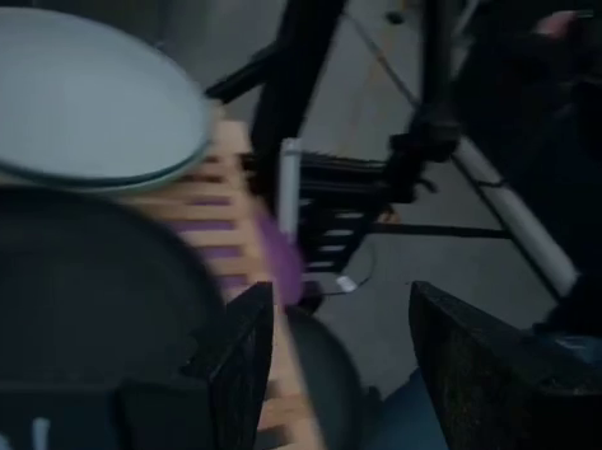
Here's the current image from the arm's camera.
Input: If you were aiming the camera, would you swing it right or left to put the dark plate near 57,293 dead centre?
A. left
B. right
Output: A
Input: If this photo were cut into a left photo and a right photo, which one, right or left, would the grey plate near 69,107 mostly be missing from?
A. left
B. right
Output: B
